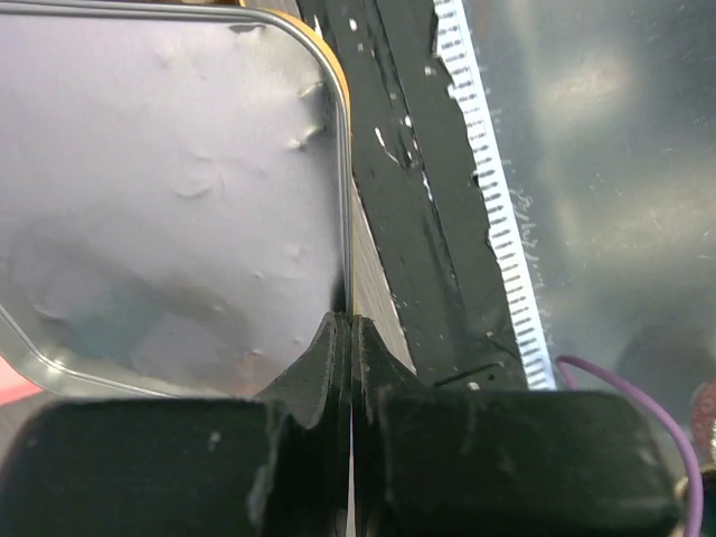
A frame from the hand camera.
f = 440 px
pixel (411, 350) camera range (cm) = 41
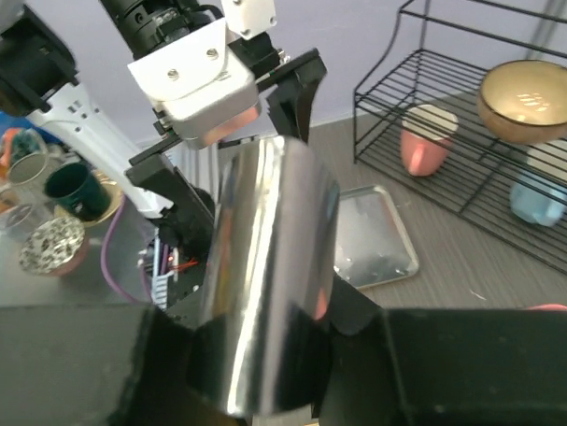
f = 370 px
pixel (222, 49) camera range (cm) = 16
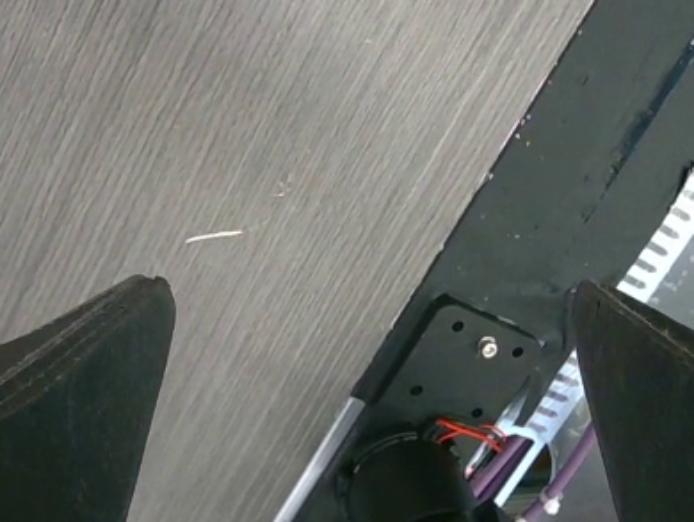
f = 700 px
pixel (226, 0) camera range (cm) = 27
